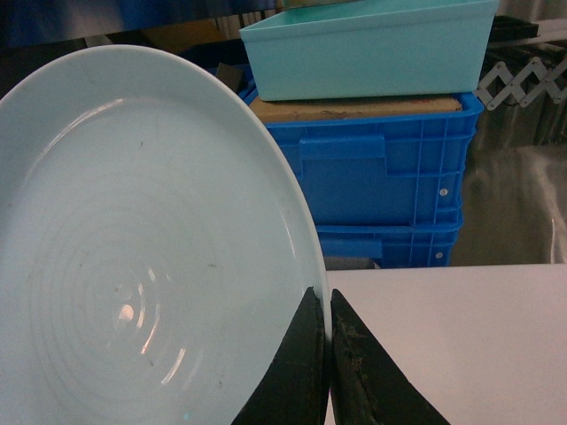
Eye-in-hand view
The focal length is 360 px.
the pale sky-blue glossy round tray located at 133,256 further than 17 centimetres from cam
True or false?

false

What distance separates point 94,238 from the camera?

14 centimetres, roughly.

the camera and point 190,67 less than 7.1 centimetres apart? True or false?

false

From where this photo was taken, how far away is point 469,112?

Maybe 40 centimetres.

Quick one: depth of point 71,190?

I'd estimate 14 centimetres.

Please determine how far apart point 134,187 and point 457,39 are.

I'd say 43 centimetres.

